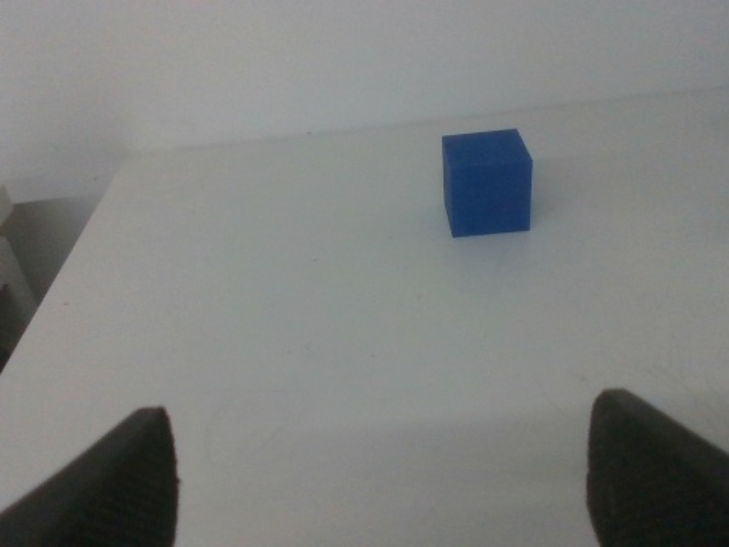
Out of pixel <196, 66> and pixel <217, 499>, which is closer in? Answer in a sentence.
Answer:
Pixel <217, 499> sits closer.
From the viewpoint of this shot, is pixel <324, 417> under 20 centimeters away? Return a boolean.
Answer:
False
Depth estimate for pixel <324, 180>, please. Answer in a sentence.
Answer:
That's 54.9 centimeters.
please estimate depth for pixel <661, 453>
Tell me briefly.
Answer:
Roughly 9.2 centimeters from the viewpoint.
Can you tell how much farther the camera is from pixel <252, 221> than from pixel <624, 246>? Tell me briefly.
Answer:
Roughly 8.7 centimeters.
